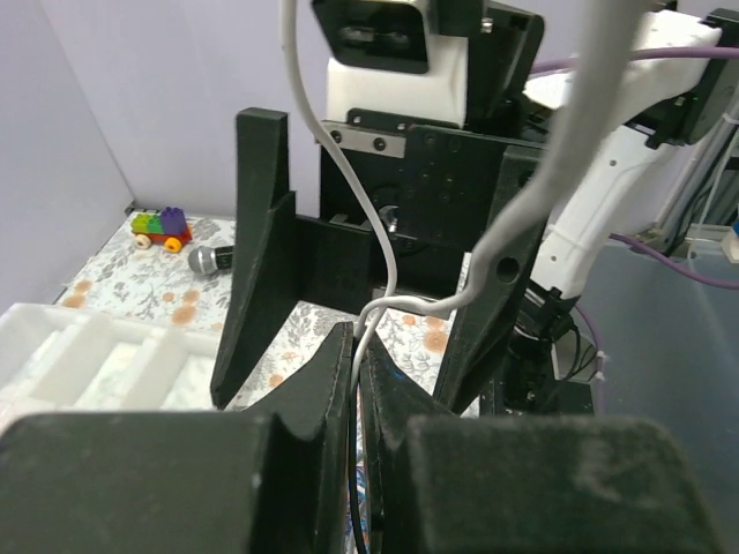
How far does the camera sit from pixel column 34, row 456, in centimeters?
3.2
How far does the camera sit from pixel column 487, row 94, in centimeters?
23.1
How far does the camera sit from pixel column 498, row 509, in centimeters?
3.0
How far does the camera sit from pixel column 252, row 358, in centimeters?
19.8
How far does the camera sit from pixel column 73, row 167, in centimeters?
79.4
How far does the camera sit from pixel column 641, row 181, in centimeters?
45.5
